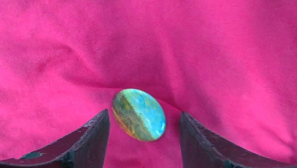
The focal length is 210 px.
Compared with the brooch located at 138,115, is the spot at pixel 195,155 closer to the camera?

yes

Which has more distance from the camera: the spot at pixel 152,156 or the spot at pixel 103,141?

spot at pixel 152,156

Tell me how far it is between the spot at pixel 92,14 and the brooch located at 138,115. (Unit: centimetres)

7

Let me know the depth of the spot at pixel 73,110. (Unit: centimetres)

16

Depth estimate for the spot at pixel 254,106, please. (Unit: centimetres)

14

does the spot at pixel 109,119 exceed 8 cm in distance from the camera

yes

How much distance separates the camera from the spot at pixel 92,14, in centimetres?

14

